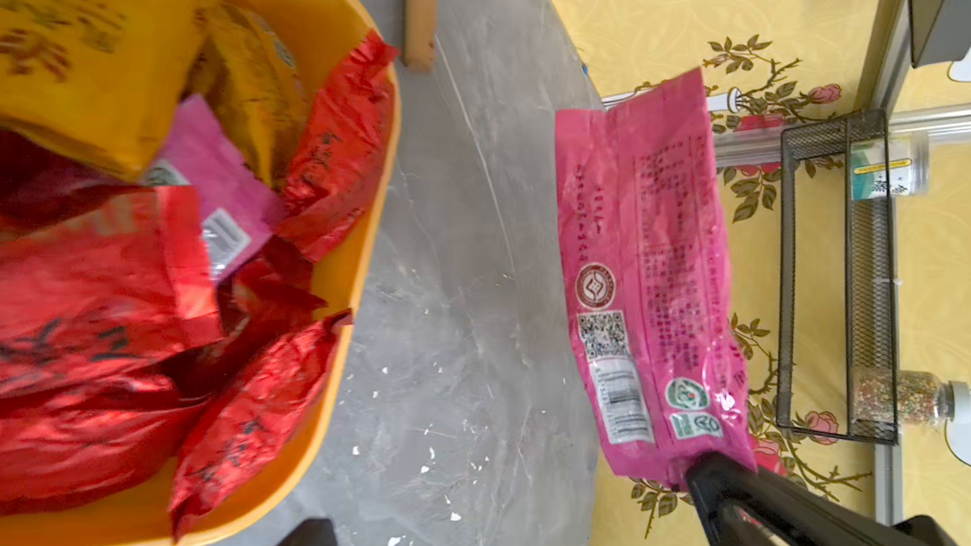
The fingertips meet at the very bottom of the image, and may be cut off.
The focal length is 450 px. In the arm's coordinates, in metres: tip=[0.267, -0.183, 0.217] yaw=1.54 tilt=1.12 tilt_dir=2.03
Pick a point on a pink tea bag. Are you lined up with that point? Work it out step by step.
Pink tea bag: at (639, 206)
Where the gripper would land if it went straight down: (172, 431)
Offset right in the picture ≈ 0.070 m
Offset up in the picture ≈ 0.075 m
Picture right, in the arm's axes = (cos(yaw), sin(yaw)) = (cos(1.54), sin(1.54)) = (0.031, 1.000)
Picture up, in the arm's axes = (-sin(yaw), cos(yaw)) = (-1.000, 0.031)
Move = offset right × picture right + offset up × picture up = 0.070 × (0.031, 1.000) + 0.075 × (-1.000, 0.031) = (-0.073, 0.072) m
Goal = tip + move = (0.267, -0.183) + (-0.073, 0.072) = (0.194, -0.111) m
Distance to move = √((-0.073)² + 0.072²) = 0.103 m
Lined up (within 0.02 m)? 0.103 ≥ 0.02, so no
